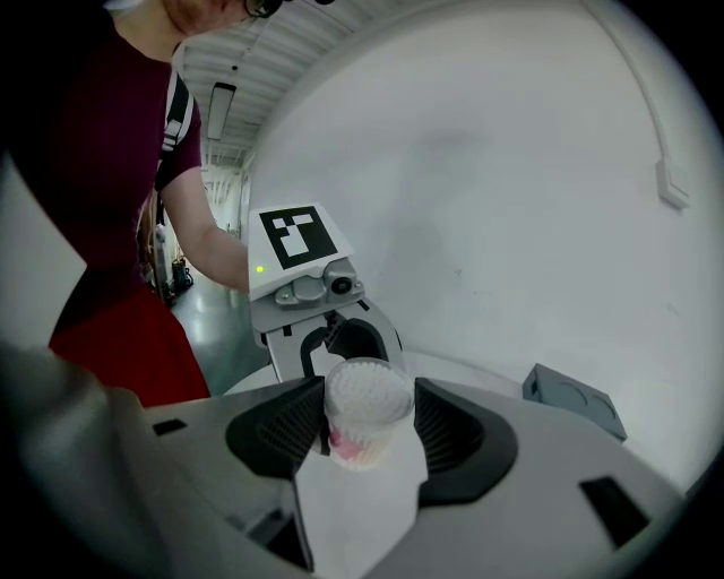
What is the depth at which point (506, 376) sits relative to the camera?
334 millimetres

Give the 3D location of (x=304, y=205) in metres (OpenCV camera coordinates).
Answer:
(-0.053, -0.077, 0.136)

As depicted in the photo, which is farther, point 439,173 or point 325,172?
point 325,172

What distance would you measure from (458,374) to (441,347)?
0.364 ft

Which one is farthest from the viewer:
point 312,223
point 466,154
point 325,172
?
point 325,172

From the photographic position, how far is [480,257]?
0.366 meters

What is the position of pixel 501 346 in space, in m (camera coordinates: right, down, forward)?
(0.336, 0.134, 0.344)

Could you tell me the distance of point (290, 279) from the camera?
0.121 meters

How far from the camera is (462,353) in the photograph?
1.361 ft

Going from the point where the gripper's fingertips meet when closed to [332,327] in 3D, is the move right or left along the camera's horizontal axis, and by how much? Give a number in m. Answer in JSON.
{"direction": "left", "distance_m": 0.023}

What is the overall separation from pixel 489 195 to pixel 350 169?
547mm

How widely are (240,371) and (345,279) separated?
1944 mm

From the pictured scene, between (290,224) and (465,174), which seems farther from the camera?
(465,174)

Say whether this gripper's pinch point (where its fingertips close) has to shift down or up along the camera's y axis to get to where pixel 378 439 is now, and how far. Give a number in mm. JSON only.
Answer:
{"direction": "down", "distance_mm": 29}

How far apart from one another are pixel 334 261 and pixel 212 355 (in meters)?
2.374

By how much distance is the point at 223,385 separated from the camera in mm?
1304

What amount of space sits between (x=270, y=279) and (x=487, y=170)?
1.675 ft

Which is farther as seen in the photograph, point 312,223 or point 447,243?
point 447,243

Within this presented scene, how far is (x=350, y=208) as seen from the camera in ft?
2.115

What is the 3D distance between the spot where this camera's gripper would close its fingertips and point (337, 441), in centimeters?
4.6

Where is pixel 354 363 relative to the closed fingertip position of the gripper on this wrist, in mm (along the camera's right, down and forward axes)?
(0, -6, 0)

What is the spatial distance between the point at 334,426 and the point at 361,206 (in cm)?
65.9

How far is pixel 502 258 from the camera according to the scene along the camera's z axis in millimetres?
329

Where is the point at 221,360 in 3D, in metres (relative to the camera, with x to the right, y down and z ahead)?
(-1.595, 0.756, 1.490)

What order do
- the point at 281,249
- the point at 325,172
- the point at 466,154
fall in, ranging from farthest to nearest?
the point at 325,172 → the point at 466,154 → the point at 281,249

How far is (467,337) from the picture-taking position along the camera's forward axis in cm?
40.3

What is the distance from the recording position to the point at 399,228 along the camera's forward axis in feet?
1.669
